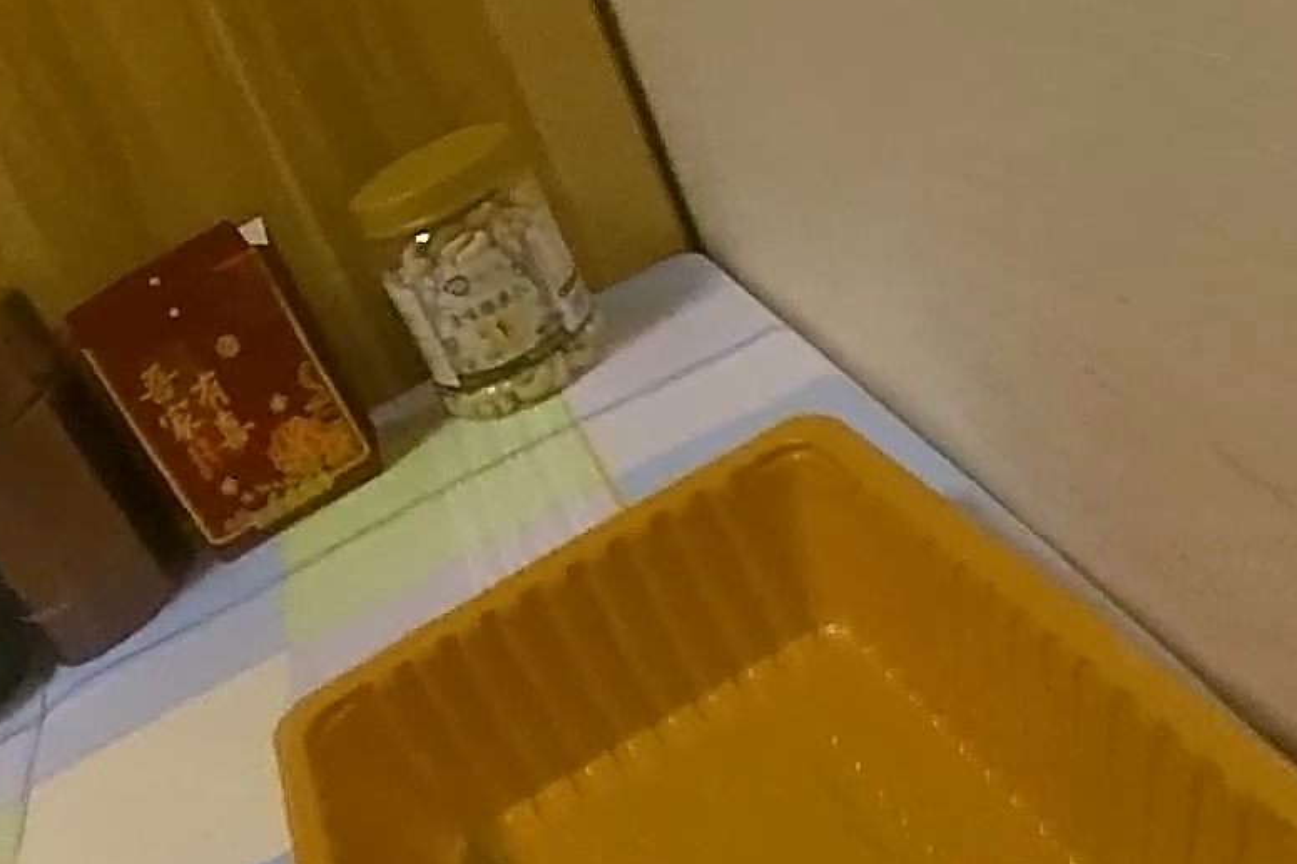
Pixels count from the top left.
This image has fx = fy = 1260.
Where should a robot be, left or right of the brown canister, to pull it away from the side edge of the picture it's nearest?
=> Right
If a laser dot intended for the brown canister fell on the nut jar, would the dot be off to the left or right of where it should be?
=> Right
